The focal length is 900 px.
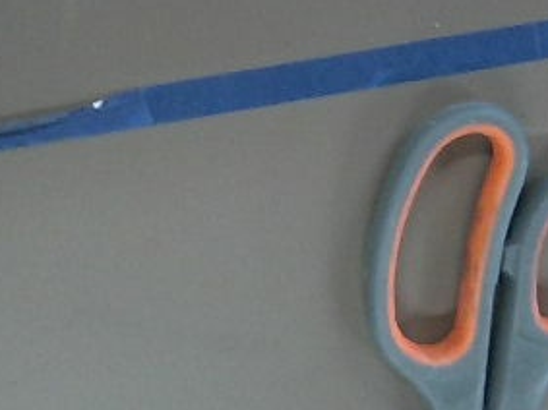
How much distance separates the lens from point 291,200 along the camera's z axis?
0.764ft

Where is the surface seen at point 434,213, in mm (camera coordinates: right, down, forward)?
(42, 2, 239)

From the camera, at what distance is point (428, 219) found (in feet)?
0.786

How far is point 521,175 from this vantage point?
0.751ft

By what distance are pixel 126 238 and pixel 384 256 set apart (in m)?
0.066

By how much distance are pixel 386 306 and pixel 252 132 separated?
57 mm

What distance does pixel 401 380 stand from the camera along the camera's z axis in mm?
247

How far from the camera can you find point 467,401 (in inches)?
9.43

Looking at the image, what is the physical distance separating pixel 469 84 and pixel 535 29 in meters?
0.022

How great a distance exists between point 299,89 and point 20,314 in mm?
91

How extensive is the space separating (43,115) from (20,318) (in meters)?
0.053

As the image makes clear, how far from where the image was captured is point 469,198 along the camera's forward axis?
0.240 m

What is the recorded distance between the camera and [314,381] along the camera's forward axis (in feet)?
0.798

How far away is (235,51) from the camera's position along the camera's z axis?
0.223 m

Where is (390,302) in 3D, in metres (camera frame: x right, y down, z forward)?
(0.030, 0.025, 0.235)

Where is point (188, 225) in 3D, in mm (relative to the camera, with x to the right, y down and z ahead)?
(-22, 5, 230)

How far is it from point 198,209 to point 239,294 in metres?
0.025

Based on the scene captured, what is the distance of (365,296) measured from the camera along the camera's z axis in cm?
23.9
